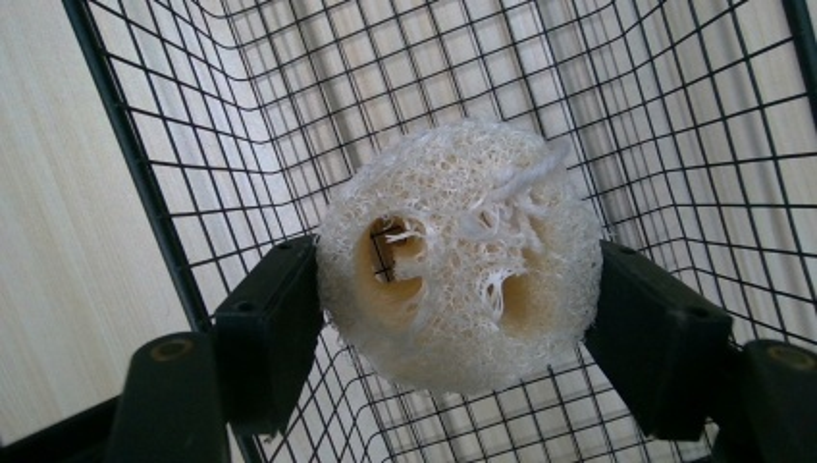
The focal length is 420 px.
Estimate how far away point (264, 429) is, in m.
0.071
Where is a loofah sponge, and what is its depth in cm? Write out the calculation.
Location: (461, 251)
Endpoints: (330, 313), (588, 210)
Span in pixels = sqrt((588 - 330)^2 + (313 - 210)^2) = 278 px
True span: about 5.3 cm
Depth = focal length * true span / span in pixels = 420 * 5.3 / 278 = 8.0 cm
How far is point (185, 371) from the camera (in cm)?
5.8
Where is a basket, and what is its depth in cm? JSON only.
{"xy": [263, 91], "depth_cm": 17.1}
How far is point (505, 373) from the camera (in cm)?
7.9
